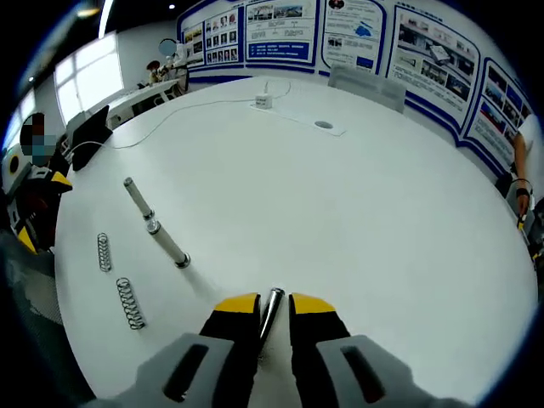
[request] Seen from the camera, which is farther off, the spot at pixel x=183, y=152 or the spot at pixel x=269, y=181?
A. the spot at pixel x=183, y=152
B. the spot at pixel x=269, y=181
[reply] A
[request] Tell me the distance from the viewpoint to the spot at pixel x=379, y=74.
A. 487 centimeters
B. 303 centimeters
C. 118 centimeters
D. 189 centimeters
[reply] C
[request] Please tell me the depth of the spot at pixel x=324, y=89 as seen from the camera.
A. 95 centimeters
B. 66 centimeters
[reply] B
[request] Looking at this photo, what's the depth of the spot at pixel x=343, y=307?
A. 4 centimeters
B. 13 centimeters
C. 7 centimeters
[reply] B
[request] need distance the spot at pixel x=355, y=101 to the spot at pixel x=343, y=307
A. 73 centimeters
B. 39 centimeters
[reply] A
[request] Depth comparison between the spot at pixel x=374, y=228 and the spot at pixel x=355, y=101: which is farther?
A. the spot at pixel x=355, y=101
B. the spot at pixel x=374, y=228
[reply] A
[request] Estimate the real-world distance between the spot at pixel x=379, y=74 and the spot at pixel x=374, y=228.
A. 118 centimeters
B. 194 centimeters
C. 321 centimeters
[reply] B
